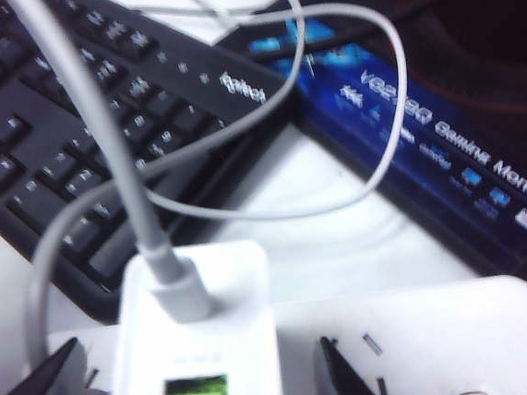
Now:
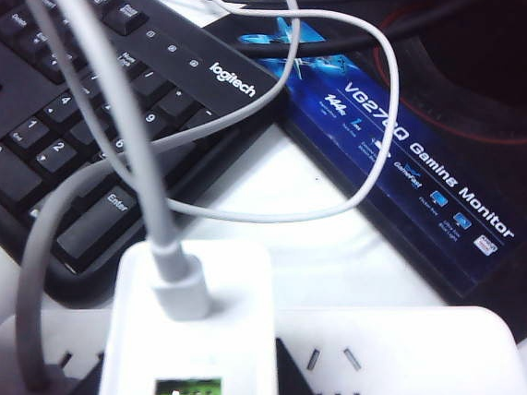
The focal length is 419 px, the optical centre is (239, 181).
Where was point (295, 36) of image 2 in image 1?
[301, 35]
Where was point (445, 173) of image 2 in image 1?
[476, 149]
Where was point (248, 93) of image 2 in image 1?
[258, 97]
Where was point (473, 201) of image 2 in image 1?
[510, 174]
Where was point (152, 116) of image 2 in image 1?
[167, 134]
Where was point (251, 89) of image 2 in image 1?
[261, 92]
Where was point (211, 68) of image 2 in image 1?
[221, 78]
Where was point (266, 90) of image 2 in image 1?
[273, 93]
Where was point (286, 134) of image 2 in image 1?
[304, 132]
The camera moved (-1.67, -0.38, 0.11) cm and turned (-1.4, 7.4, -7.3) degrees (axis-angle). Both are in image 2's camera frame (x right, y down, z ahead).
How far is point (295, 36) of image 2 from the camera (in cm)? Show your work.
Same point in image 1: (301, 35)
Lens distortion: small
Corrected for the turn = (301, 35) rotated by (1.4, -7.4, 7.3) degrees = (265, 31)
Parallax in x = 265 - 295 = -30 px
Pixels from centre = 265 - 239 = 26 px
Depth = (focal length · move right - pixels from centre · move ahead) / parallax = (419 · (-1.67) - 26 · 0.11) / (-30) = (-699.73 - 2.86) / (-30) = -702.59 / (-30) = 23.4 cm
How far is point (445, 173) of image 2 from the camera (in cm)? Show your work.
Same point in image 1: (476, 149)
Lens distortion: small
Corrected for the turn = (476, 149) rotated by (1.4, -7.4, 7.3) degrees = (412, 166)
Parallax in x = 412 - 445 = -33 px
Pixels from centre = 412 - 239 = 173 px
Depth = (focal length · move right - pixels from centre · move ahead) / parallax = (419 · (-1.67) - 173 · 0.11) / (-33) = (-699.73 - 19.03) / (-33) = -718.76 / (-33) = 21.8 cm
